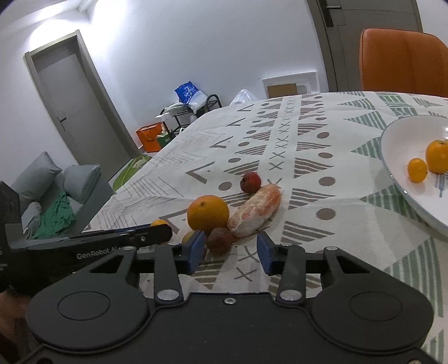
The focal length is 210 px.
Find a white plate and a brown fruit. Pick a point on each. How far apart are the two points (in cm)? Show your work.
White plate: pixel (397, 156), depth ≈ 16.9 cm
Brown fruit: pixel (221, 239), depth ≈ 18.3 cm
Offset across the image ≈ 20.3 cm
Depth offset = 18.3 - 16.9 = 1.4 cm
Total distance = sqrt(offset across the image^2 + depth offset^2) = sqrt(20.3^2 + 1.4^2) = 20.3 cm
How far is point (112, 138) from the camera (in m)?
2.38
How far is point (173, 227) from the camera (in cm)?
24.0
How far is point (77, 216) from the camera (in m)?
1.21
